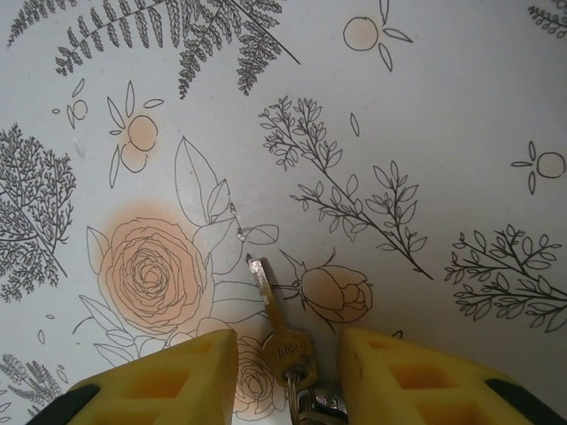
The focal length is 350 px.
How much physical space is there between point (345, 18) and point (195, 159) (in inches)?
2.12

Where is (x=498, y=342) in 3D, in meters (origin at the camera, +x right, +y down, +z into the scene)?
(0.051, 0.031, 0.082)

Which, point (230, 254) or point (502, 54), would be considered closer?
point (502, 54)

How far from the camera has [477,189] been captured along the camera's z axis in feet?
0.261

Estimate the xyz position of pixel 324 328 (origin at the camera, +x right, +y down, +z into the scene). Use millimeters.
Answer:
(10, 31, 94)

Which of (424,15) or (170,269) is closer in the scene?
(424,15)

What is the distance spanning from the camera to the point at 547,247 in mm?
77

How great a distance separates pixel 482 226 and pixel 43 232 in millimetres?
135

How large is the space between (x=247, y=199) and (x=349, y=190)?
2.8cm

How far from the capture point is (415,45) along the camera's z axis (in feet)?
0.262

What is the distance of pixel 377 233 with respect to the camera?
0.087 m

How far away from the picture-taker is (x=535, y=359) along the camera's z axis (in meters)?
0.080

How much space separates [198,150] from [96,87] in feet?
0.133

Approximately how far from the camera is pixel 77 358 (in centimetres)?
12.1

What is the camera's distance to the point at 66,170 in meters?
0.113

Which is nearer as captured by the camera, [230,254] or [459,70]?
[459,70]

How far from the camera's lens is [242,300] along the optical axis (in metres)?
0.100

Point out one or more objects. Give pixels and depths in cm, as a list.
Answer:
- key (275, 324): 9.6 cm
- table (443, 106): 8.0 cm
